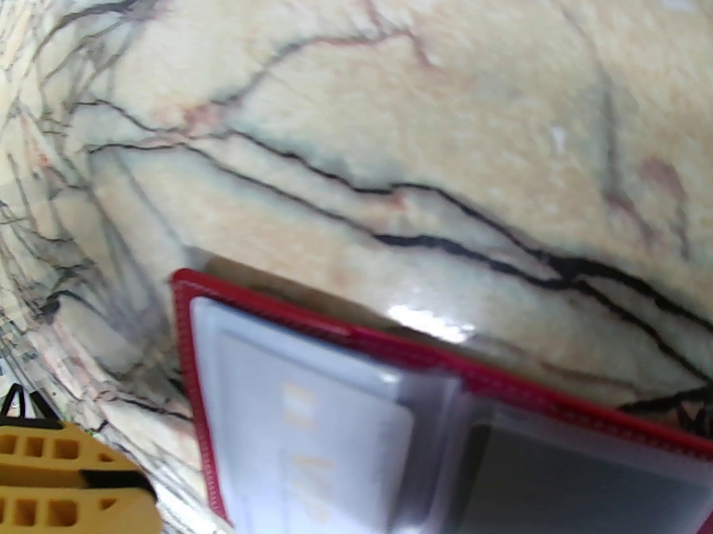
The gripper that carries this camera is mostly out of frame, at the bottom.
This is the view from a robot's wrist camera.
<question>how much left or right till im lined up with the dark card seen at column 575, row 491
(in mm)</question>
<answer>right by 36 mm</answer>
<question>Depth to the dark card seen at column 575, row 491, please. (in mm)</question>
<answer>approximately 73 mm</answer>
